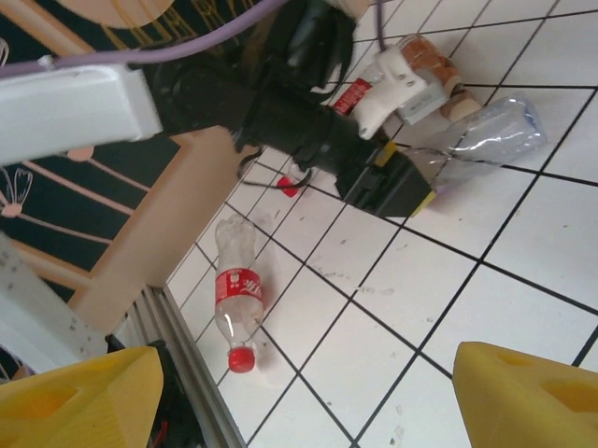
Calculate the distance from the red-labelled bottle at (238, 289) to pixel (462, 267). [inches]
10.4

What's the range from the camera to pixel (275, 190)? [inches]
24.9

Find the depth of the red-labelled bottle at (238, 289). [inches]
18.4

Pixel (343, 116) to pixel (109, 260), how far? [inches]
23.6

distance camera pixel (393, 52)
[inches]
12.9

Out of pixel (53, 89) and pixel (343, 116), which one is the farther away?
pixel (343, 116)

